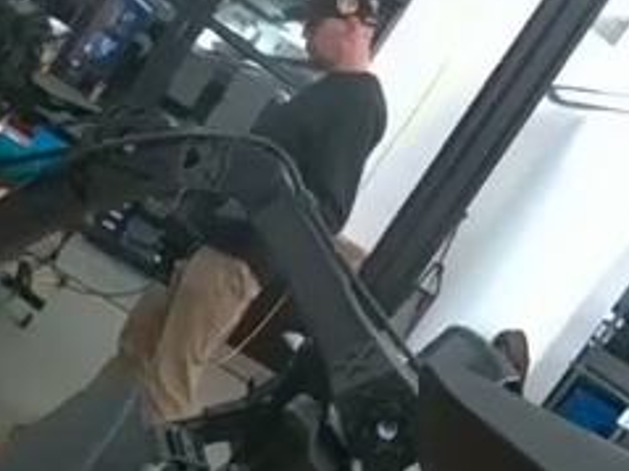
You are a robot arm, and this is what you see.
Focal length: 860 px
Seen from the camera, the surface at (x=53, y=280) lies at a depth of 364 cm.
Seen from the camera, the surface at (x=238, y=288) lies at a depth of 212 cm.
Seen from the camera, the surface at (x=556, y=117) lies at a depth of 467 cm.
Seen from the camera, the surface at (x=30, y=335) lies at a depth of 357 cm.
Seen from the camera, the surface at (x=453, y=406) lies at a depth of 10 cm.
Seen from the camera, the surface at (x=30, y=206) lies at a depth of 61 cm.
